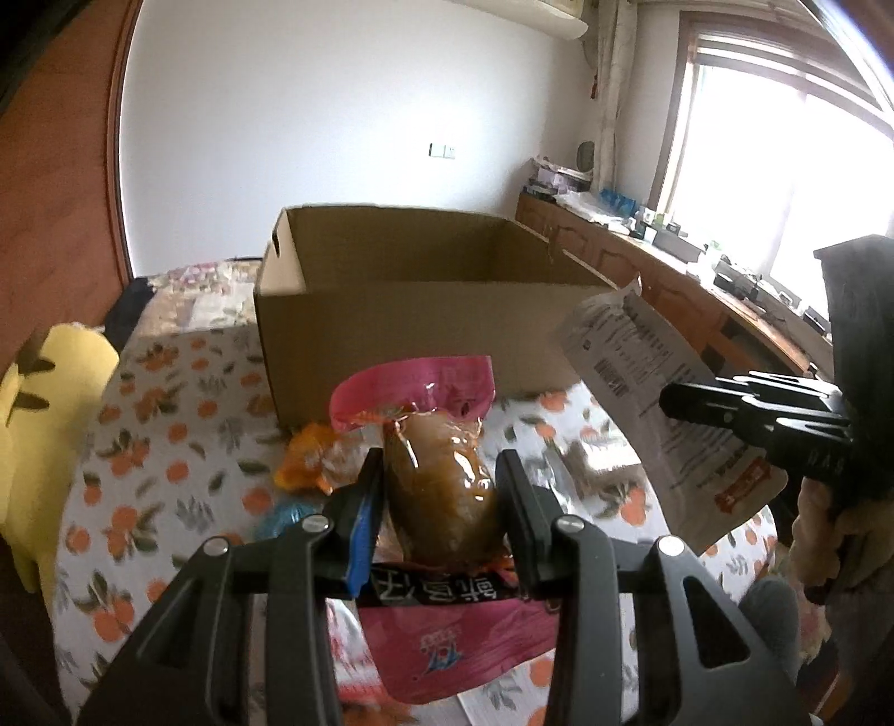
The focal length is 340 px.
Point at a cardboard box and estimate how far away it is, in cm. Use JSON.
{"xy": [355, 288], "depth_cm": 19.7}
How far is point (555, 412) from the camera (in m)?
0.326
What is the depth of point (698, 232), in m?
1.425
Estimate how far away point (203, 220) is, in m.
1.448
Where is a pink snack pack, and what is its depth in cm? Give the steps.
Pixel: (457, 384)
Endpoints: (330, 400), (493, 384)
Apparent size = √((493 - 330)² + (400 - 384)²) = 164 px
True size ≈ 6.0 cm
Distance from the camera = focal length × true size / apparent size = 340 × 6.0 / 164 = 12.4 cm
